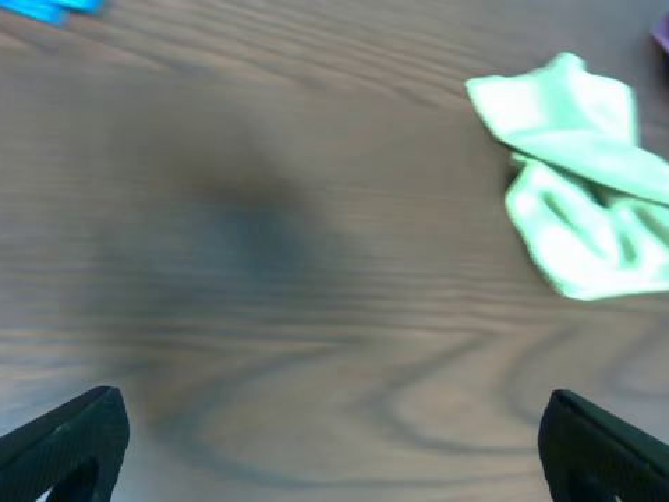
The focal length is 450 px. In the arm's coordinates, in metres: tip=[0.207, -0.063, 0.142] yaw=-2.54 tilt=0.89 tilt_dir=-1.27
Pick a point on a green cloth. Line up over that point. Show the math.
Green cloth: pixel (627, 230)
Going straight down, the gripper lands at: (219, 421)
Offset right in the image: about 0.293 m
Offset up in the image: about 0.143 m
Image right, in the arm's axes = (cos(yaw), sin(yaw)) = (cos(-2.54), sin(-2.54)) = (-0.824, -0.566)
Image up, in the arm's axes = (-sin(yaw), cos(yaw)) = (0.566, -0.824)
Move = offset right * image right + offset up * image up = 0.293 * (-0.824, -0.566) + 0.143 * (0.566, -0.824) = (-0.160, -0.284) m
Goal = tip + move = (0.207, -0.063) + (-0.160, -0.284) = (0.047, -0.347) m
Length of the move = sqrt((-0.160)^2 + (-0.284)^2) = 0.326 m
Lined up before moving (within 0.02 m)? 0.326 >= 0.02, so no
